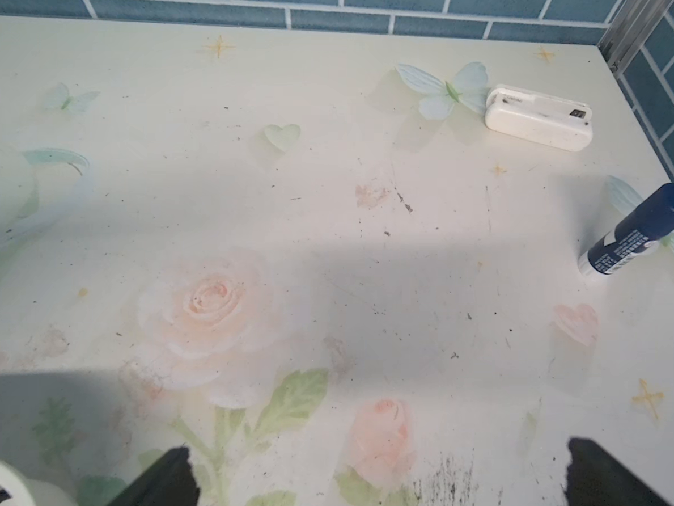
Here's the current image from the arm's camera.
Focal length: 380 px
Along the tool axis, the blue tube @ <636, 230> sits beyond the tool tip by 18.6 cm.
With the gripper as reference, the blue tube @ <636, 230> sits to the right.
